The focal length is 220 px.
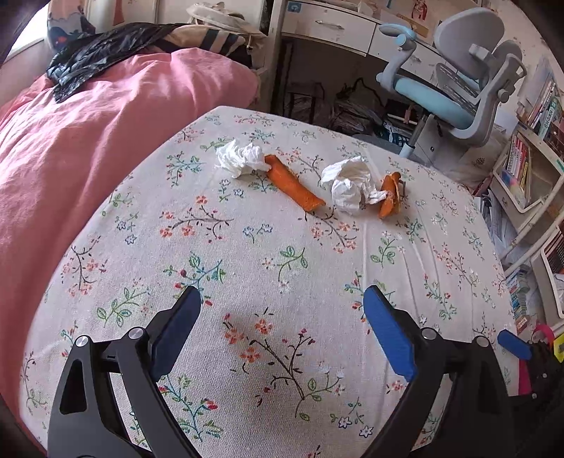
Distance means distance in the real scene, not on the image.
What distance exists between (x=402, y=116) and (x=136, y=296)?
1.654 metres

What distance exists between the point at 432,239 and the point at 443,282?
2.18 inches

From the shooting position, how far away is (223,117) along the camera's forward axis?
28.2cm

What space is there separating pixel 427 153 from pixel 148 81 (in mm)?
1194

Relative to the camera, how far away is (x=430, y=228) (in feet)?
0.695

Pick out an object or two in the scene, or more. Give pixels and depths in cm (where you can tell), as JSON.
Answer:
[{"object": "long orange peel", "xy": [294, 183], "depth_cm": 19.0}, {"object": "pink bedding", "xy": [87, 141]}, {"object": "flowered tablecloth", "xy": [268, 253], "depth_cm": 16.0}, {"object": "small curled peel", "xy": [390, 195], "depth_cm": 18.9}]

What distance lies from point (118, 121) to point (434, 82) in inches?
49.58

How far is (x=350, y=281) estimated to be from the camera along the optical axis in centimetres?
15.5

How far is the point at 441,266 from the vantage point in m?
0.178

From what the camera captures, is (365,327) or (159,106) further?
(159,106)

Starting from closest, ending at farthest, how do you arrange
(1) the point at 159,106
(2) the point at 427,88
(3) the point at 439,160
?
(1) the point at 159,106
(2) the point at 427,88
(3) the point at 439,160

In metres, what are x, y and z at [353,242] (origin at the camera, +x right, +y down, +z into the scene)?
(0.063, 0.012, 0.180)

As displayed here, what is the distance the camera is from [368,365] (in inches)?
4.51

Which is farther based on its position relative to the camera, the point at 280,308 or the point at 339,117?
the point at 339,117

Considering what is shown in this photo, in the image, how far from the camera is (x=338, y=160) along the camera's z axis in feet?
0.847

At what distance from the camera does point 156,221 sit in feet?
0.515

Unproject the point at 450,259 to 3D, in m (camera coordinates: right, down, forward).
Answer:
(0.191, 0.034, 0.187)

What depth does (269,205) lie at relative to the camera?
7.47 inches
